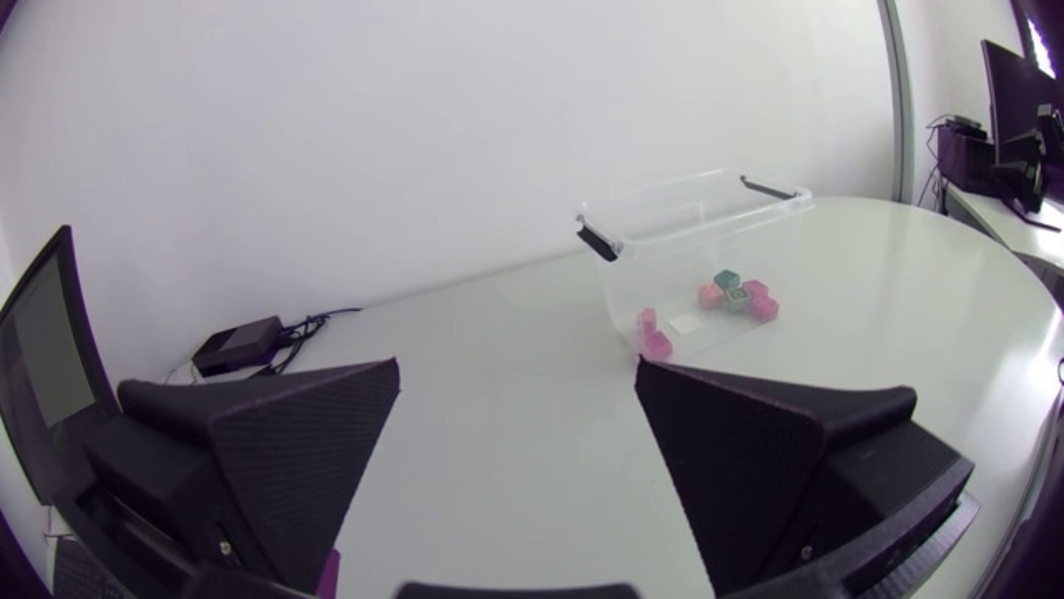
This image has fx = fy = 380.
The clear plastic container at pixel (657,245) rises 0.180 metres from the table.
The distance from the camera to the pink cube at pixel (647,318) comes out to 0.390 metres.
